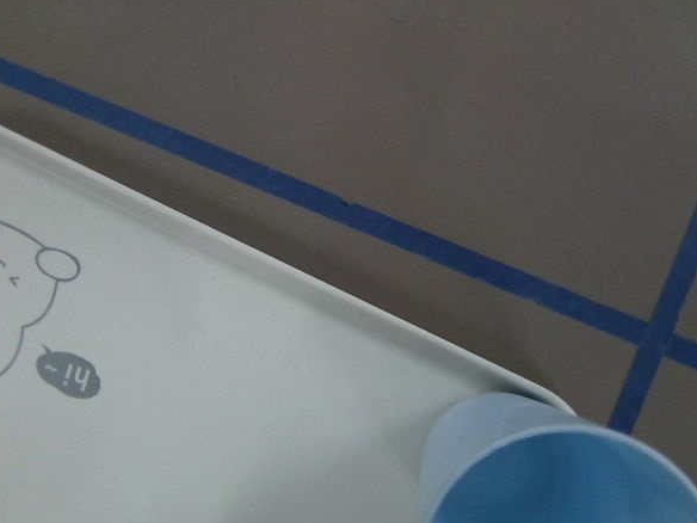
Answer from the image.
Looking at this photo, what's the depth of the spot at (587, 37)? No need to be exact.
About 22 cm
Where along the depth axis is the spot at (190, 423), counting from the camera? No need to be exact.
About 22 cm
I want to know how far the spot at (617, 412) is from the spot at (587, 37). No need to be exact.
About 15 cm
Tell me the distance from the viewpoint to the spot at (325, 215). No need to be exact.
About 22 cm
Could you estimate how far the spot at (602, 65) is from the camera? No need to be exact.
About 22 cm
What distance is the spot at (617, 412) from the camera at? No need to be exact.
About 22 cm
